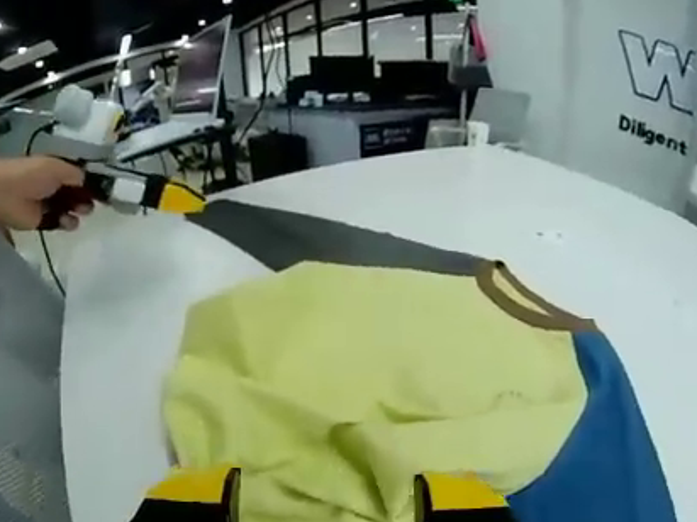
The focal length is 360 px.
farther from camera (pixel (139, 60) vs pixel (596, 288)): pixel (139, 60)
farther from camera (pixel (200, 412) vs pixel (484, 277)): pixel (484, 277)
farther from camera (pixel (26, 280) vs pixel (134, 377)): pixel (26, 280)
pixel (596, 288) to pixel (200, 412) straight line: 16.2 inches
pixel (409, 322) depth: 11.5 inches
distance from pixel (139, 60) to pixel (409, 322): 264.2 inches
